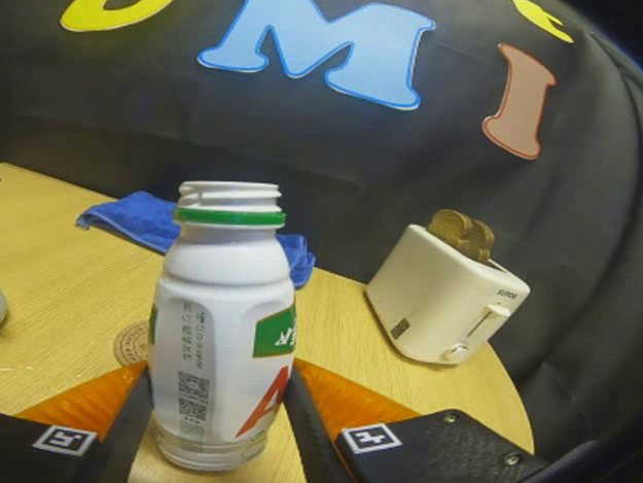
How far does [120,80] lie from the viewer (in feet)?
1.52

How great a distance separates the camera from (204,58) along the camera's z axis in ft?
1.50

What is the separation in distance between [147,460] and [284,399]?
0.09m

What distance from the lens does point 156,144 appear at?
0.51 m

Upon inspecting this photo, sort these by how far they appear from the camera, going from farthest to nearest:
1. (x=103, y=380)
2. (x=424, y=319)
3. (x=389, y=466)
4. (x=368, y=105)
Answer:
(x=368, y=105), (x=424, y=319), (x=103, y=380), (x=389, y=466)

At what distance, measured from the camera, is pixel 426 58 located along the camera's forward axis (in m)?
0.46

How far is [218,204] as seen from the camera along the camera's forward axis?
9.8 cm

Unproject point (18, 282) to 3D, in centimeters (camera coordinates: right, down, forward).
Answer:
(-25.3, 3.6, 20.0)

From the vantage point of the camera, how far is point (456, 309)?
333 mm

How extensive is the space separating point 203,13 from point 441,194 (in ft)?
1.66

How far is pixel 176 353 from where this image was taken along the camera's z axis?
9.8 centimetres

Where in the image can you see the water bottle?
(222, 331)

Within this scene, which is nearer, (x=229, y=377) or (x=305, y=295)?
(x=229, y=377)

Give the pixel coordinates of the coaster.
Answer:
(132, 344)

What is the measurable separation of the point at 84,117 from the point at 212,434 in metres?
0.65

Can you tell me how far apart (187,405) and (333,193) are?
0.46m

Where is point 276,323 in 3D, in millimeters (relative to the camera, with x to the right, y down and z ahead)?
(-14, 30, 107)

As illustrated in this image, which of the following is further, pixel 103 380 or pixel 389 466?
pixel 103 380

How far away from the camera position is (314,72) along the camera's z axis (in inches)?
18.40
